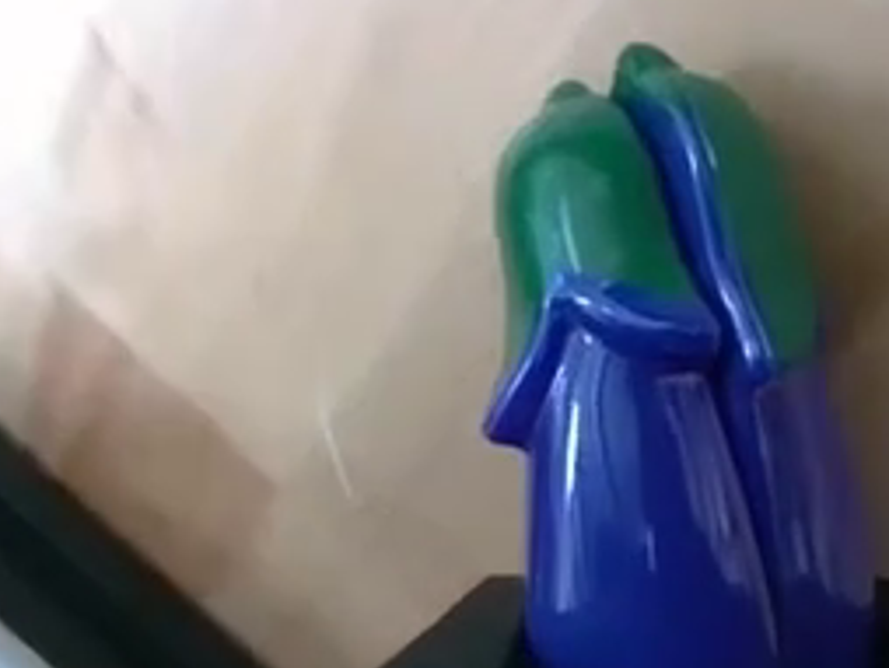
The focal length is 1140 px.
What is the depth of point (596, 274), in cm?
7.8
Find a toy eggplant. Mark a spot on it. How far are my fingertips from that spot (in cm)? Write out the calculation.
Where the fingertips would meet: at (689, 629), depth ≈ 11.0 cm
Toy eggplant: at (701, 575), depth ≈ 8.1 cm
Ahead = object depth - fingertip depth = 8.1 - 11.0 = -2.9 cm
Right of the fingertips ≈ -0.2 cm
Down from the fingertips ≈ -0.9 cm
Straight-line distance = √(ahead² + right² + down²) = √((-2.9)² + (-0.2)² + (-0.9)²) = 3.0 cm
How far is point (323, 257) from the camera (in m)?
0.118
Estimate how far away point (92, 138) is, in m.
0.122
